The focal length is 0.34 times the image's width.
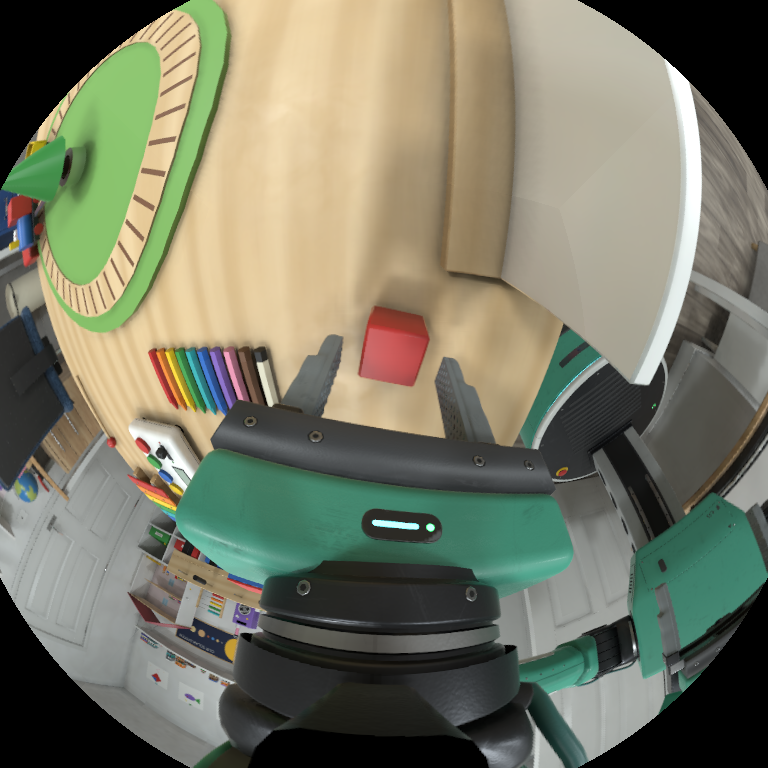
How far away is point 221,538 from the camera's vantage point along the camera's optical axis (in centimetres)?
4.1

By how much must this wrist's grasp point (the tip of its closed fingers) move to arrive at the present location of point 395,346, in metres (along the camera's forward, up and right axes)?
(-0.004, 0.008, 0.003)

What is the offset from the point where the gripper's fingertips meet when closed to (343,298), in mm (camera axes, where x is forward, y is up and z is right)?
(19, 47, -34)

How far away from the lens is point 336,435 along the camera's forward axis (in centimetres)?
7.4

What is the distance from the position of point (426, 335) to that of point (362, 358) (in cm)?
4.3

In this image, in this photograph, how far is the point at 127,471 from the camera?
4.874 ft

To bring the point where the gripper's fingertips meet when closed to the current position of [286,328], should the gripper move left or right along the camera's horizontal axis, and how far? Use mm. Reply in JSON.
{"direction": "left", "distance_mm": 84}

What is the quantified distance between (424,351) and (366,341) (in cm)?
3.7

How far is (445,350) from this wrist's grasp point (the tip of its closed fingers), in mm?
61

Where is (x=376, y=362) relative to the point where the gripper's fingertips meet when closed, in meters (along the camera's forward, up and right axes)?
(0.003, -0.002, -0.009)

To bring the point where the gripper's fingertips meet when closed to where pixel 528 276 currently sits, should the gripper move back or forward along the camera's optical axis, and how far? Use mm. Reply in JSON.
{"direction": "back", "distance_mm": 53}

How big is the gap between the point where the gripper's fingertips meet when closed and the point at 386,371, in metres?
0.010

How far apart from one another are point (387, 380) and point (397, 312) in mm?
50

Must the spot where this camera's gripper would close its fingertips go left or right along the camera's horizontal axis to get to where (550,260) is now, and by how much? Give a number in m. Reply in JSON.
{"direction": "right", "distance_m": 0.070}

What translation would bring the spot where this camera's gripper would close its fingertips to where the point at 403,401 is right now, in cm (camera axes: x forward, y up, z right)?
(7.2, -3.2, 1.3)

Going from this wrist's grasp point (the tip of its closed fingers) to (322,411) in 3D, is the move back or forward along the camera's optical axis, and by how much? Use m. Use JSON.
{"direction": "back", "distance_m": 0.041}

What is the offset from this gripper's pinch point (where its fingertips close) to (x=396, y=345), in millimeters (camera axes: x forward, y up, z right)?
(-5, 8, 3)

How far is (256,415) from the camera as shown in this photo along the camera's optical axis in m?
0.072

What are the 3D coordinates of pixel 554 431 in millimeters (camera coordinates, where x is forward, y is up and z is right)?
(598, -131, 469)

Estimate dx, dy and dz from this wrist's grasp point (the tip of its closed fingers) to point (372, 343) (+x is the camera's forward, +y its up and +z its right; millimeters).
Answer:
(-5, 9, -12)
